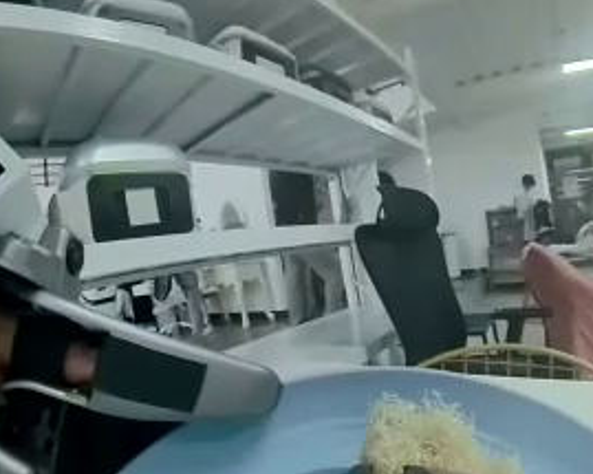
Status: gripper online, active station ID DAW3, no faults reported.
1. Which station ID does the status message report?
DAW3
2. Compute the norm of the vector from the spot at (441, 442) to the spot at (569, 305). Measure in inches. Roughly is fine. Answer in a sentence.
Taking depth into account, the spot at (441, 442) and the spot at (569, 305) are 52 inches apart.
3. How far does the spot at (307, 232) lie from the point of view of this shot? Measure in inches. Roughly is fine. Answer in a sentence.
In this image, the depth of the spot at (307, 232) is roughly 37 inches.
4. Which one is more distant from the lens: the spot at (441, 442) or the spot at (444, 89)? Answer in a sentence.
Depth comparison of the spot at (441, 442) and the spot at (444, 89): the farther is the spot at (444, 89).
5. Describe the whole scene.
The view shows an indoor workspace with white metal shelving holding some equipment, and a black office chair beside it. In the foreground, a pale, fibrous clump sits on a round blue surface, with part of a gripper at the left. A person stands in the background on the right.
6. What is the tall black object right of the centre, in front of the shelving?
It is a black office chair with a headrest.
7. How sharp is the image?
Rather soft and blurry.
